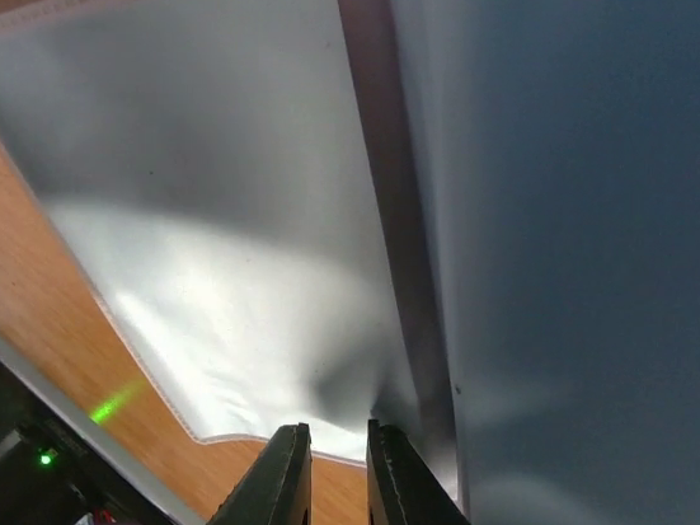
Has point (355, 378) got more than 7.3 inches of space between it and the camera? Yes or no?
No
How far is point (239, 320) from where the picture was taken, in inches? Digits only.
4.2
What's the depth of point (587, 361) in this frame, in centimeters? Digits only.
6.3
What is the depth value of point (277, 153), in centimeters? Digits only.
7.6
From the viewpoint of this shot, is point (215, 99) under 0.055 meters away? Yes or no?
No
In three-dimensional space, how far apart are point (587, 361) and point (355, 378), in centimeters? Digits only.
4.3
